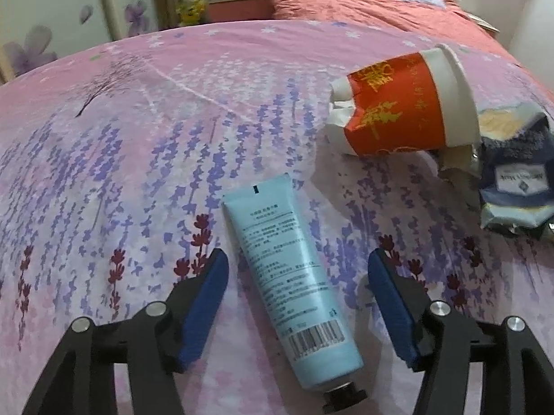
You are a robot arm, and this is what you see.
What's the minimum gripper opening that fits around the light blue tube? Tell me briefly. Looks like 2.9 centimetres.
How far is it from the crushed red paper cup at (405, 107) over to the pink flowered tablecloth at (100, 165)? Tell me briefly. 20.3 centimetres
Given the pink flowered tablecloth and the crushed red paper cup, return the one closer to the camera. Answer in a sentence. The closer one is the crushed red paper cup.
